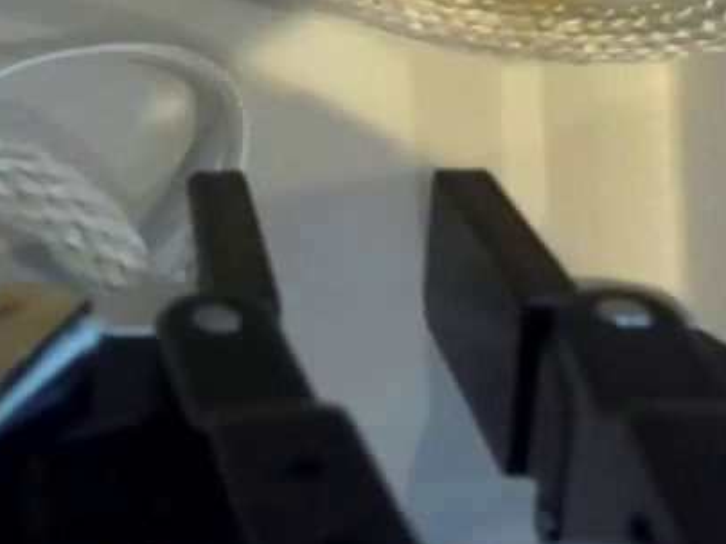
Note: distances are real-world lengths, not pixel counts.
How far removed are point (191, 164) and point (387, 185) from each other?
0.168 ft

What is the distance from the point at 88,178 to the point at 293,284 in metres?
0.16

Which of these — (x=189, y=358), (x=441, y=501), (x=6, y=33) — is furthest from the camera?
(x=6, y=33)

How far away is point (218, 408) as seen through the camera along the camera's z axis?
113 mm

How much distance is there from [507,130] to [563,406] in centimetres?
21.8

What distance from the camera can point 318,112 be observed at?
0.32 metres

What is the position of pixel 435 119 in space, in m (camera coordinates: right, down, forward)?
(0.017, -0.038, 0.329)

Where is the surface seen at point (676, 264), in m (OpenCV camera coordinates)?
(0.080, -0.003, 0.366)

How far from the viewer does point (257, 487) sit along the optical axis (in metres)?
0.10

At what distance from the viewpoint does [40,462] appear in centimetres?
11.0

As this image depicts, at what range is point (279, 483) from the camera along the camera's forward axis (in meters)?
0.10

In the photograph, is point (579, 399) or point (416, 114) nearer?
point (579, 399)

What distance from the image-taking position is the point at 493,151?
33.8cm

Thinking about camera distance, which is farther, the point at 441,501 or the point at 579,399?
the point at 579,399

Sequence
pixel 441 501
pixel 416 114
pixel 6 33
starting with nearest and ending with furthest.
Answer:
pixel 441 501
pixel 6 33
pixel 416 114

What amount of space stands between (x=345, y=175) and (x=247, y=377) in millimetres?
204

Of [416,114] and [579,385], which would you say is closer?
[579,385]

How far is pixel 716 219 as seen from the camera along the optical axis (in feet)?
1.16

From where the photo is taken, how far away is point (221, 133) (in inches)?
11.98

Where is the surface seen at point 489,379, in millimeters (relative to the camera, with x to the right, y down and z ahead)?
(13, 11, 144)

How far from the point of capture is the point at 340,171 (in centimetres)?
32.2

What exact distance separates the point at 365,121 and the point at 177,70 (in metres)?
0.05

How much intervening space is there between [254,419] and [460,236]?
0.05m
